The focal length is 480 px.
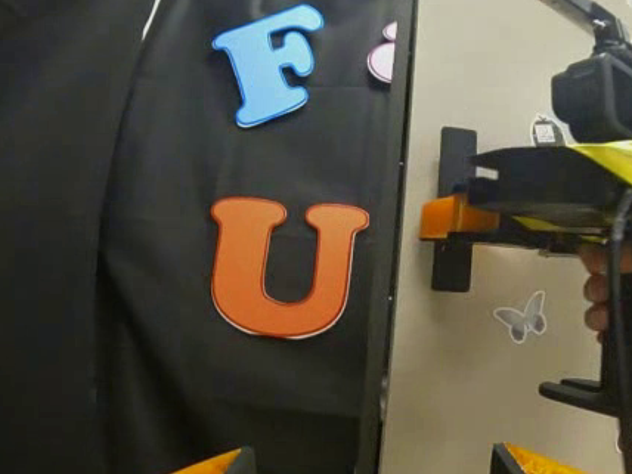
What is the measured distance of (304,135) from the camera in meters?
0.965

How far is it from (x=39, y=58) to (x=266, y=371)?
83.4cm

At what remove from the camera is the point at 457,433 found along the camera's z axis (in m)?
0.377

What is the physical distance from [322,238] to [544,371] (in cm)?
55.9

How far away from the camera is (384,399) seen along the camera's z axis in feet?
1.273

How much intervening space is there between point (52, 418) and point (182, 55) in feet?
3.102

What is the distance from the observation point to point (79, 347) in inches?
33.83

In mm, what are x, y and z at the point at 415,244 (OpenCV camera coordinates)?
(86, 7, 404)

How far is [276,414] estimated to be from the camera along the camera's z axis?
0.847 m

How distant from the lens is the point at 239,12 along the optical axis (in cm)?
105.4

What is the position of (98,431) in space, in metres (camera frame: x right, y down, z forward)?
(-0.488, 0.467, 0.869)

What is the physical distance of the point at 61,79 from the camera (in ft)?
2.672

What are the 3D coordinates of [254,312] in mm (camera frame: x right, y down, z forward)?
(-119, 162, 888)

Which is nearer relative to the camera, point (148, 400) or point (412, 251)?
point (412, 251)

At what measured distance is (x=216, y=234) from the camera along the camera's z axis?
37.20 inches

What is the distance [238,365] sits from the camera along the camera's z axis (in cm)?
87.8

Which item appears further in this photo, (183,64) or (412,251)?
(183,64)

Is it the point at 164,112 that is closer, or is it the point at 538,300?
the point at 538,300

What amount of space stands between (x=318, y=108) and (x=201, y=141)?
0.263 metres

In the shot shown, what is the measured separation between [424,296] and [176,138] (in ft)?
2.525

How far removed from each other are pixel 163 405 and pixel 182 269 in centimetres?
33.5
